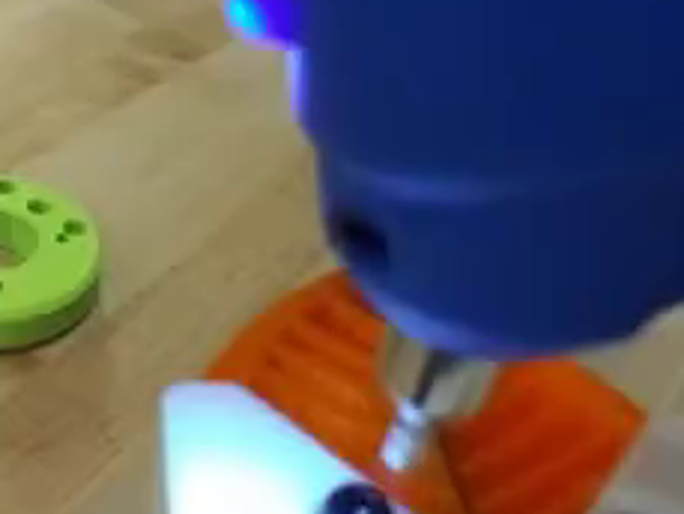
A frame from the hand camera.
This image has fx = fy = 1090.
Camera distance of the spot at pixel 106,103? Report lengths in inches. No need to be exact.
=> 21
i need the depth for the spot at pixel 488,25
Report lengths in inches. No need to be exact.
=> 4
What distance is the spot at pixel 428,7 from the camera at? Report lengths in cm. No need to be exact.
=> 9
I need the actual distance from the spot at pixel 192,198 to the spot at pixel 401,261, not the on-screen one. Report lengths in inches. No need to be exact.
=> 15
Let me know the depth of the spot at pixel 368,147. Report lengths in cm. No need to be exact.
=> 10
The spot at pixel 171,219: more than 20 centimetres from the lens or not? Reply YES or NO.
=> YES
